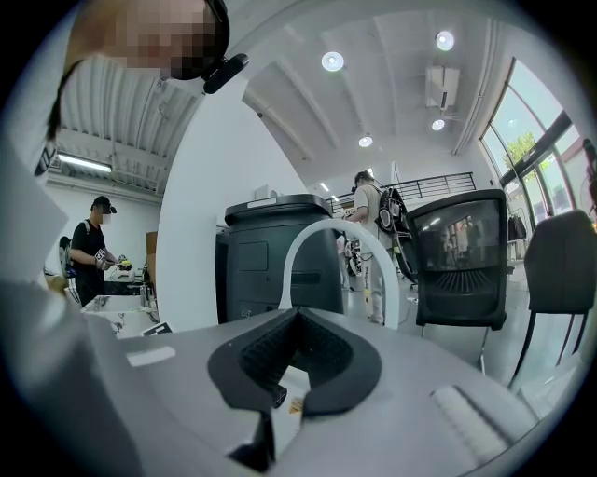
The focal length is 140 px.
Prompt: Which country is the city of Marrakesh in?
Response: Morocco

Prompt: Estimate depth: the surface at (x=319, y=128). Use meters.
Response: 5.11

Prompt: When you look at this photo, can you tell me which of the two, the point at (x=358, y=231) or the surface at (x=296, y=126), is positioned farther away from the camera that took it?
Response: surface at (x=296, y=126)

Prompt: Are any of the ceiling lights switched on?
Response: Yes, several are lit.

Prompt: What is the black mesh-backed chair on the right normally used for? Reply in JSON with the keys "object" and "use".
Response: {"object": "black mesh-backed chair", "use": "sitting on"}

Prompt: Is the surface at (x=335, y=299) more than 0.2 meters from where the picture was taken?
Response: Yes.

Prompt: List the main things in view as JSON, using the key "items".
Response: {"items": ["people", "chairs", "large dark plastic container", "white arched piece", "backpack", "ceiling lights", "windows", "black gripper jaws"]}

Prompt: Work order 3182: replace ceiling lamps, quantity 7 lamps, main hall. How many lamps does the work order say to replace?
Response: The work order says to replace 7 lamps.

